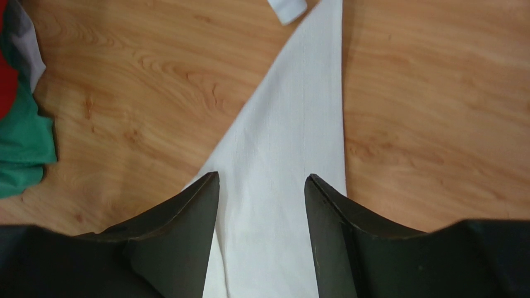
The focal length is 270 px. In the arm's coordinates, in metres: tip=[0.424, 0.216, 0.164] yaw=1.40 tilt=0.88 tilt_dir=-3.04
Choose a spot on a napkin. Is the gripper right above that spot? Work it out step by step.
Napkin: pixel (292, 143)
Where the gripper would land: (303, 158)
Offset right in the picture ≈ -0.013 m
Offset up in the picture ≈ 0.016 m
Picture right, in the arm's axes = (cos(yaw), sin(yaw)) = (cos(1.40), sin(1.40)) = (0.170, 0.985)
Picture up, in the arm's axes = (-sin(yaw), cos(yaw)) = (-0.985, 0.170)
Move = offset right × picture right + offset up × picture up = -0.013 × (0.170, 0.985) + 0.016 × (-0.985, 0.170) = (-0.018, -0.010) m
Target = tip + move = (0.424, 0.216) + (-0.018, -0.010) = (0.406, 0.206) m
Distance to move = √((-0.018)² + (-0.010)²) = 0.021 m
Lined up (within 0.02 m)? 0.021 ≥ 0.02, so no
